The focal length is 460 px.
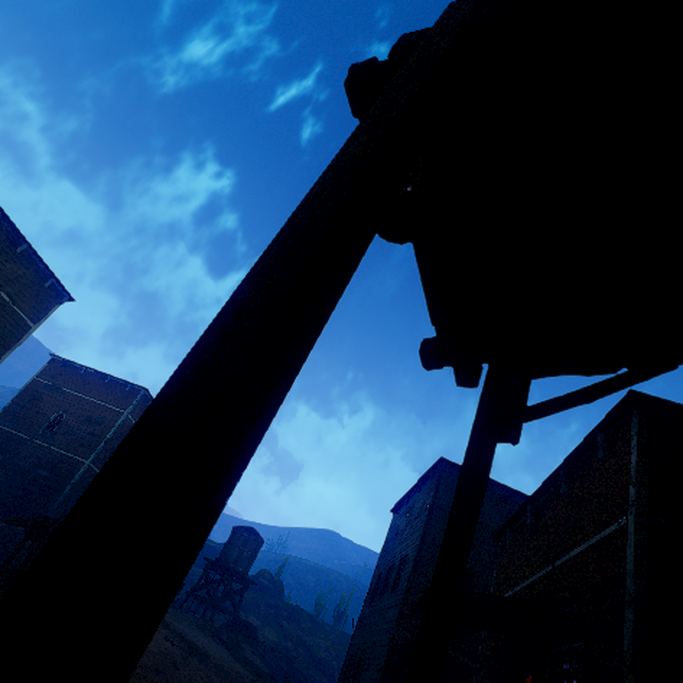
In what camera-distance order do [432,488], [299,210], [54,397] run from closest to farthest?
1. [299,210]
2. [432,488]
3. [54,397]

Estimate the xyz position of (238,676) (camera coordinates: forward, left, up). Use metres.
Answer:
(20.87, 4.87, -16.00)

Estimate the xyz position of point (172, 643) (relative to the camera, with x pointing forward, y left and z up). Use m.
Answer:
(19.14, 7.30, -13.09)

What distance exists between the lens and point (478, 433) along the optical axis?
3088 mm

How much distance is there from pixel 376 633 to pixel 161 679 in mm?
8625

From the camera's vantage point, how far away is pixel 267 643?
35412 millimetres

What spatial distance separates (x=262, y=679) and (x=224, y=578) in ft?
26.1

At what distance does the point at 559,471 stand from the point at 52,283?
844 inches

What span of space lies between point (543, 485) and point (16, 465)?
3185 cm

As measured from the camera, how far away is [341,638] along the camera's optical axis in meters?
45.2

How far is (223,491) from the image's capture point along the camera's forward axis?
76cm

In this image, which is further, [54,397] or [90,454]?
[54,397]

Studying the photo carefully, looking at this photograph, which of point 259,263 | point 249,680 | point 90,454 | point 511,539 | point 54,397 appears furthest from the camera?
point 54,397

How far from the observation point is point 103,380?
33.6 m

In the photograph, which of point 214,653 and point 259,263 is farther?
point 214,653

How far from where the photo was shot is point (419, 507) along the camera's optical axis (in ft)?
67.1

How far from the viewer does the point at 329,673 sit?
36.0 meters

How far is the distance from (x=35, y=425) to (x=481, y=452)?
117ft

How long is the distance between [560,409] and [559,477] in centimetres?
845

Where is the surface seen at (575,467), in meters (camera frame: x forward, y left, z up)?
(9.67, -5.06, -2.71)

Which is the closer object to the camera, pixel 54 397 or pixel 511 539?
pixel 511 539

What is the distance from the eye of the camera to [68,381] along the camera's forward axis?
33.4 meters

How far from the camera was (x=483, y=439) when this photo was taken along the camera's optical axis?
305 centimetres
